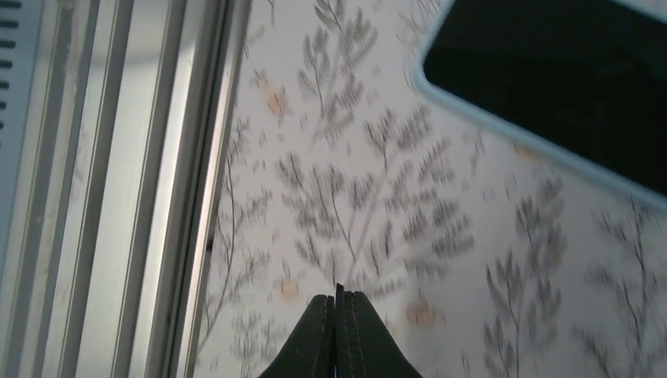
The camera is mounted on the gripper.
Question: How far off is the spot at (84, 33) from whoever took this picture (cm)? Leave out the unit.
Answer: 18.1

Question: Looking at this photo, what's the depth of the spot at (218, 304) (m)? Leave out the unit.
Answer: 0.179

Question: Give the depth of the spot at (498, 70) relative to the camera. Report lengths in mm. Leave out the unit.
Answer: 158

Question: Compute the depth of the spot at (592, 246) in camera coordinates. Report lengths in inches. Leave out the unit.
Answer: 6.3

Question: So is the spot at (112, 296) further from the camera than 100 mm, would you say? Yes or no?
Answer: Yes.

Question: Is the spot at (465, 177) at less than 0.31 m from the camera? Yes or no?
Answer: Yes.

